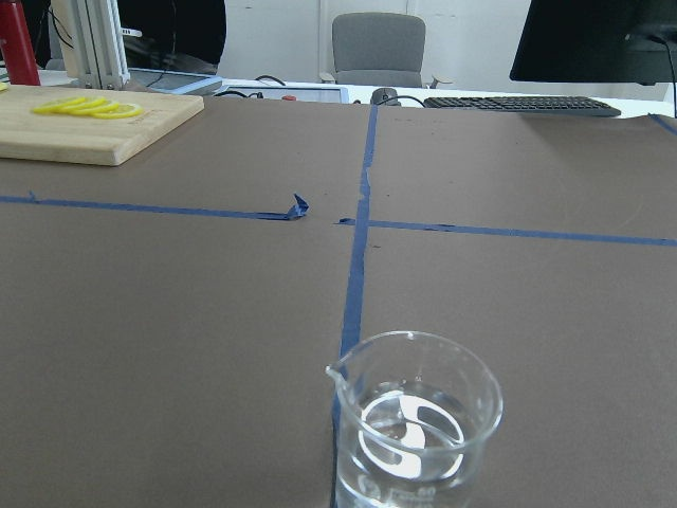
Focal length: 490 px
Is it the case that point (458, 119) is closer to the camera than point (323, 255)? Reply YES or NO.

NO

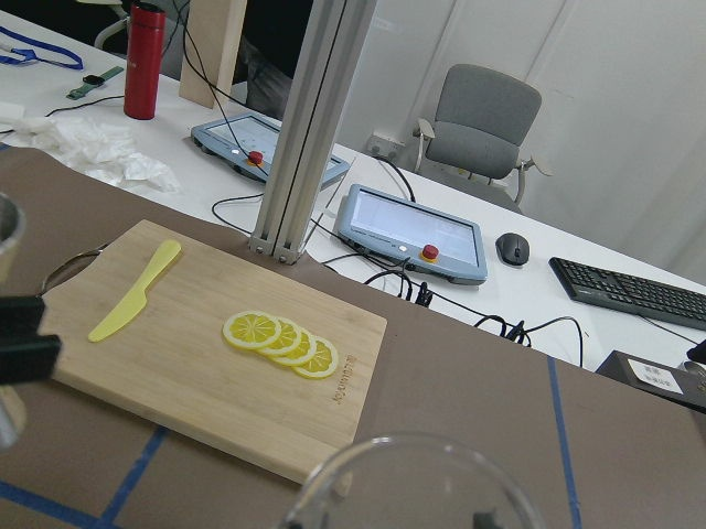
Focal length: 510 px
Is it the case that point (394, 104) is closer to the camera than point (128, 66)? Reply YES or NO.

NO

